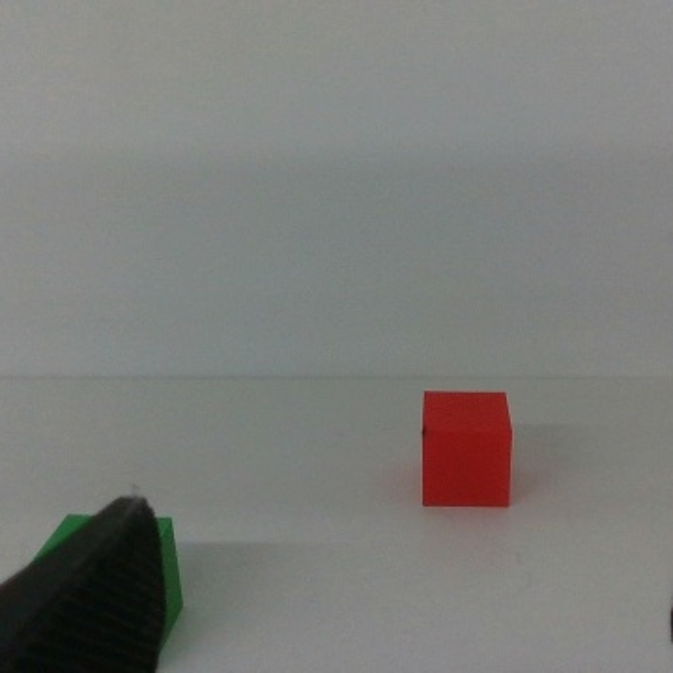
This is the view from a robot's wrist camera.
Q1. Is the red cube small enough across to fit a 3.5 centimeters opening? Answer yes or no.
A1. No.

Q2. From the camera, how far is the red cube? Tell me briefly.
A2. Around 46.7 centimeters.

